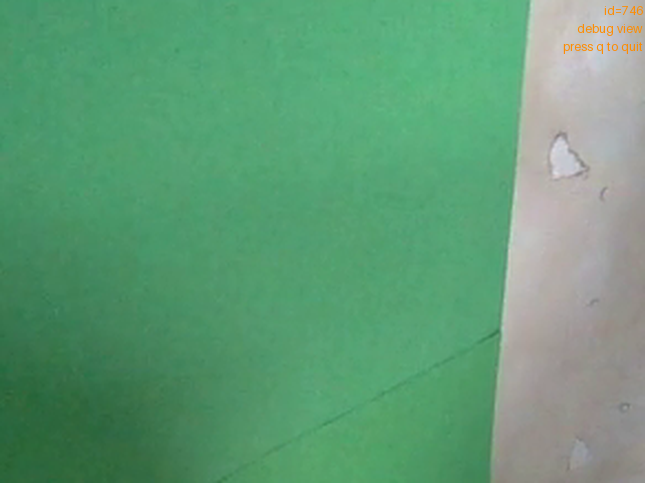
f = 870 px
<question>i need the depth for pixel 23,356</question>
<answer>65 mm.</answer>
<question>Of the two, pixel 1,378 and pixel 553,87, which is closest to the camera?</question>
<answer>Pixel 1,378.</answer>
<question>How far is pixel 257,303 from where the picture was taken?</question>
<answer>83 mm.</answer>
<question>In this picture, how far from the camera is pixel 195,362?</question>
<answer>78 mm.</answer>
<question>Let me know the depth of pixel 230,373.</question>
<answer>82 mm.</answer>
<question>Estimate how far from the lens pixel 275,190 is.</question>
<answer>82 mm.</answer>
